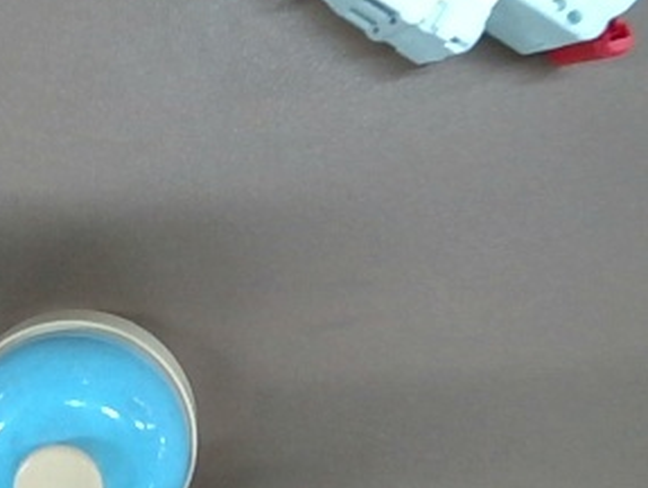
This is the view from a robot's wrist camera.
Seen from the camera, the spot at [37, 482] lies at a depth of 18.6 cm.
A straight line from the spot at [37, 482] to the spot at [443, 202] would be 12.3 cm long.
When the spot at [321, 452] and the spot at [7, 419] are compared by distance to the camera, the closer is the spot at [7, 419].
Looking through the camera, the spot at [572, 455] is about 25.0 cm away.
